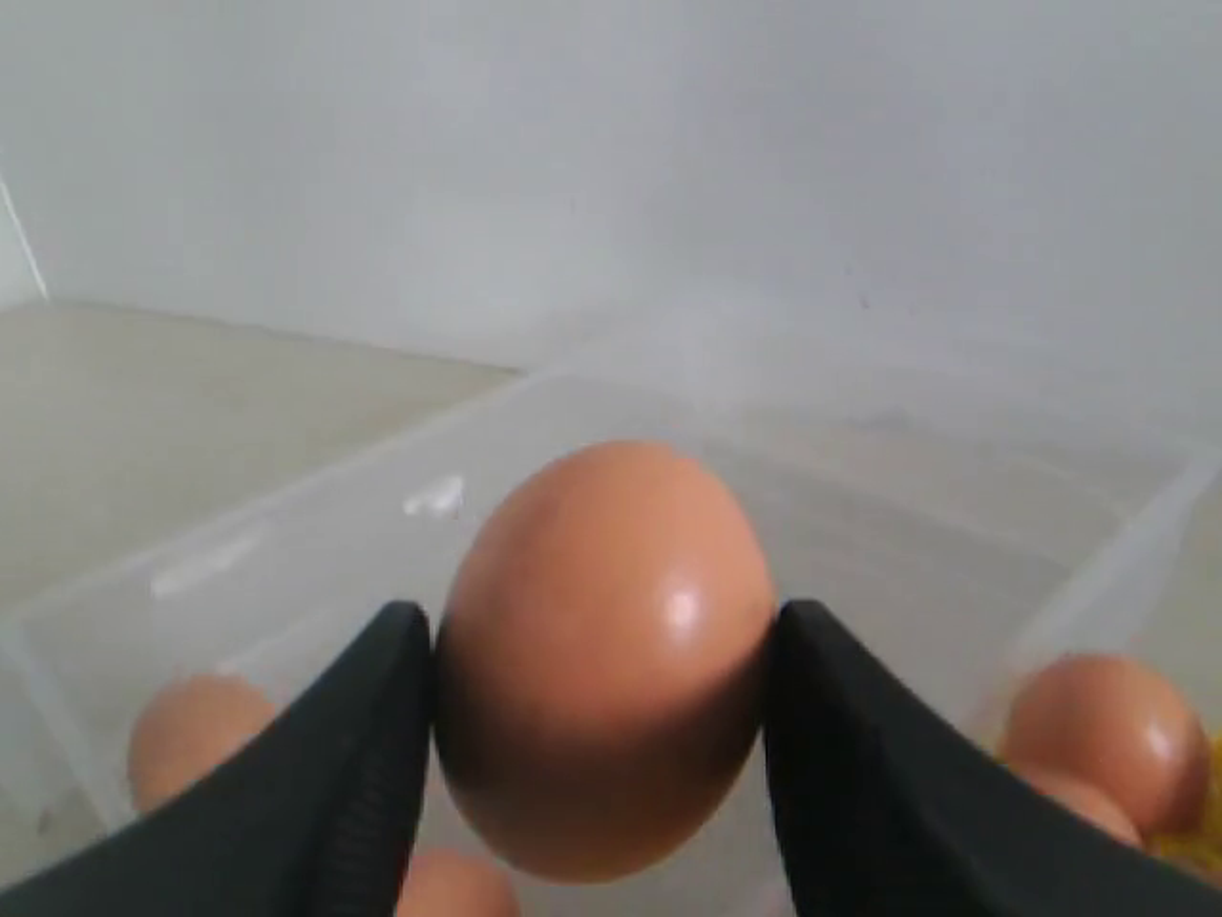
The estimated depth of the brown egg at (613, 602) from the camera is 4.1 inches.
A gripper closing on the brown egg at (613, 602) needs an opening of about 1.5 inches.
